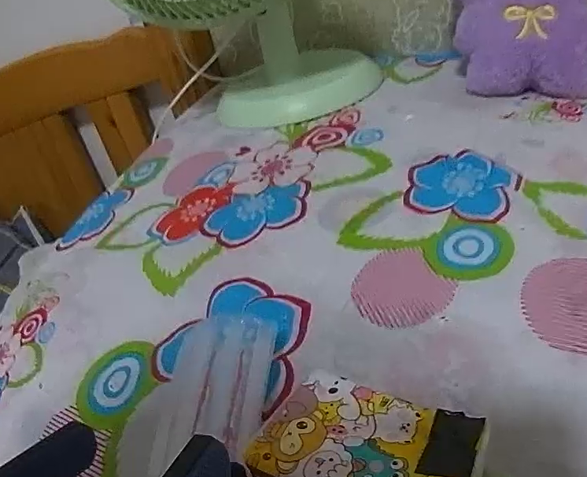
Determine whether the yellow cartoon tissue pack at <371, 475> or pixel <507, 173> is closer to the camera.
The yellow cartoon tissue pack at <371, 475>.
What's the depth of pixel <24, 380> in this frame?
About 0.268 m.
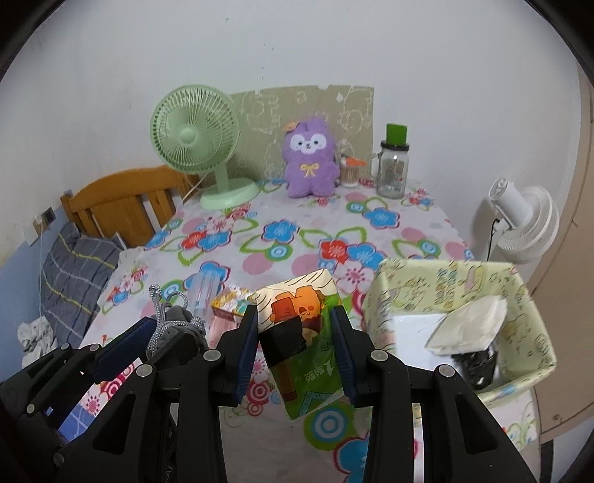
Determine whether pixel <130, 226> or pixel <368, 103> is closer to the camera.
Pixel <368, 103>.
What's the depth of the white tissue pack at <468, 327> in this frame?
About 0.183 m.
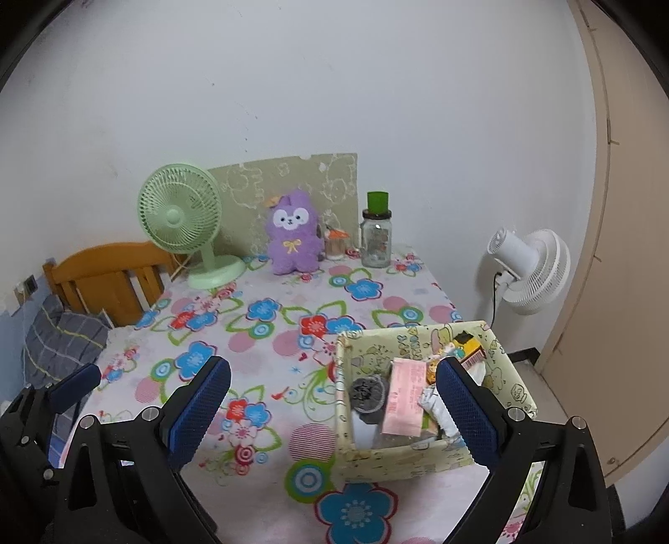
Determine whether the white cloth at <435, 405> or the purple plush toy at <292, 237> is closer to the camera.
The white cloth.
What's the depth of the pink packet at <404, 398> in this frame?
About 0.245 m.
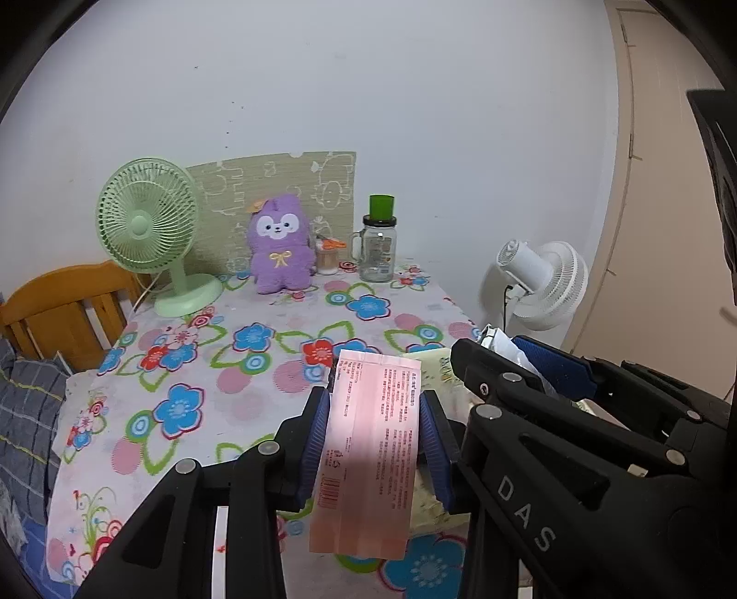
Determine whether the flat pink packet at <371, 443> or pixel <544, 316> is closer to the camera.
The flat pink packet at <371, 443>.
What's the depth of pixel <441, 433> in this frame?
About 0.083 m.
